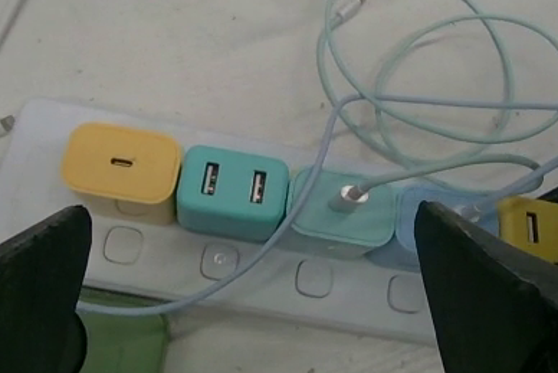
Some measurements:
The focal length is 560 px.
[request] Which is nearer the left edge of the frame, the white power strip or the teal plug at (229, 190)?
[reply] the teal plug
[request] If the photo were rotated 90 degrees clockwise, which would be further left: the teal plug or the white power strip?
[reply] the white power strip
[request] The arm nudges the teal plug directly toward the white power strip. In which image direction does the teal plug move, right or left?
[reply] right
